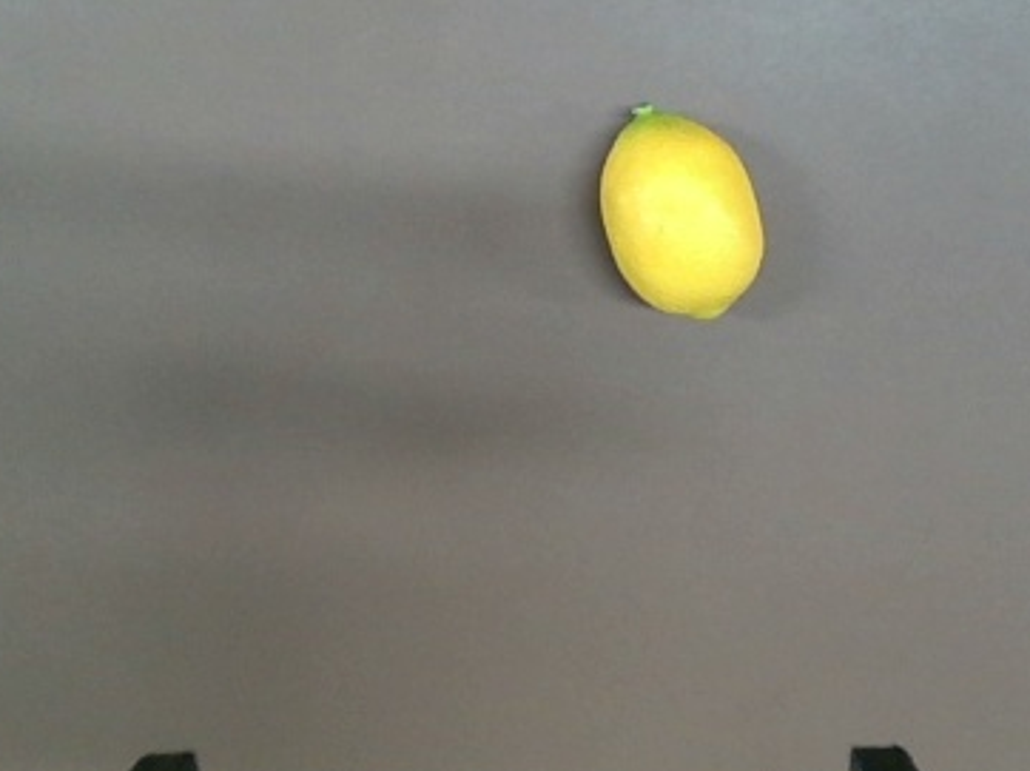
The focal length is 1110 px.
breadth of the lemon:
71 millimetres
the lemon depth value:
435 millimetres
